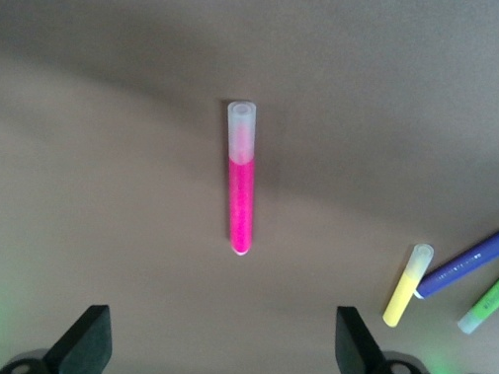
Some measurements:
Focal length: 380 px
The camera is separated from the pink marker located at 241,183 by 24.3 cm.
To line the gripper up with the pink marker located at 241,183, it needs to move 0.7 cm to the right.
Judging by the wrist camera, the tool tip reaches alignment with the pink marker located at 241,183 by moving up.
